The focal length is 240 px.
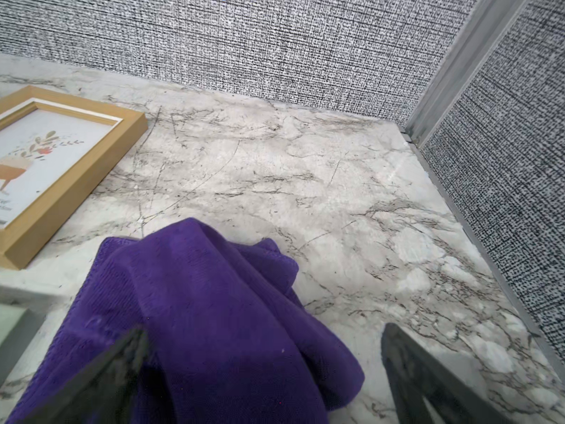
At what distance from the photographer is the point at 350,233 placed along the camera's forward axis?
9.92 inches

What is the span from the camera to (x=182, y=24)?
1.132 feet

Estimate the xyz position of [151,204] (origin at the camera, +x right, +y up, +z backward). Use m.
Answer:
(-0.126, 0.007, -0.219)

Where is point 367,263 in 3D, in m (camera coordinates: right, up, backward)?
(0.080, -0.045, -0.233)

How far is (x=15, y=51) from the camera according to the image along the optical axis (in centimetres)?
34.1

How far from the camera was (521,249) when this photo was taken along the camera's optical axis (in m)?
0.299

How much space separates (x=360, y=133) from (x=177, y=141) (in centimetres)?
29.0

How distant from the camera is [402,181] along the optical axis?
1.123 feet

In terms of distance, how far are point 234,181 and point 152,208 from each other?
89mm

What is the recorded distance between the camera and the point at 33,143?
22.6 centimetres

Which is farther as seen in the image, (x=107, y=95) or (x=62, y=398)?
(x=107, y=95)

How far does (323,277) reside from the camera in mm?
211

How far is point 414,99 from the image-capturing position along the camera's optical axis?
1.462 ft

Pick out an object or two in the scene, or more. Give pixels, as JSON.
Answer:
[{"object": "cloth", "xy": [209, 293]}]

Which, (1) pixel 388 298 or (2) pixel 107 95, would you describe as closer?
(1) pixel 388 298

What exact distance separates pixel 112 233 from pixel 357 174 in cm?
28.6

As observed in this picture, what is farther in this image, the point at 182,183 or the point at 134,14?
the point at 134,14
